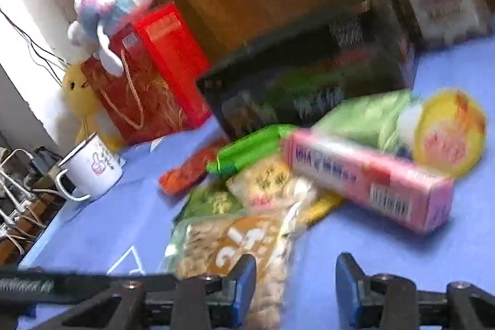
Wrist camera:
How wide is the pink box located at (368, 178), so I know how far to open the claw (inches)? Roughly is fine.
1 in.

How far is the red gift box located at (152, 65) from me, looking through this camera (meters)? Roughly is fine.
0.45 m.

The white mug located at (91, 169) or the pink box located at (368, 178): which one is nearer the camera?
The pink box.

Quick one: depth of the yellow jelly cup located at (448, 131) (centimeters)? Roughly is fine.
16 cm.

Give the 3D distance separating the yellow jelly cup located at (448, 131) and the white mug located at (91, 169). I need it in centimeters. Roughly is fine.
50 cm.

